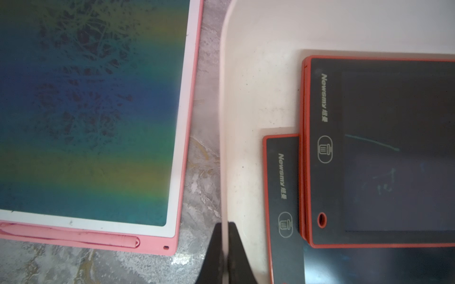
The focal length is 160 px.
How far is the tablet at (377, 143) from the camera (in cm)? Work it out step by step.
Actual span ≈ 14.7 cm
Edge pixels: (377, 58), (377, 246)
Apparent span = 246 - 58 = 188 px
Depth = focal length * actual span / apparent span = 160 * 14.7 / 188 = 12.5 cm
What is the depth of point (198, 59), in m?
0.147
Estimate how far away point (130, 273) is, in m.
0.146
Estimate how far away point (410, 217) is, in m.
0.131
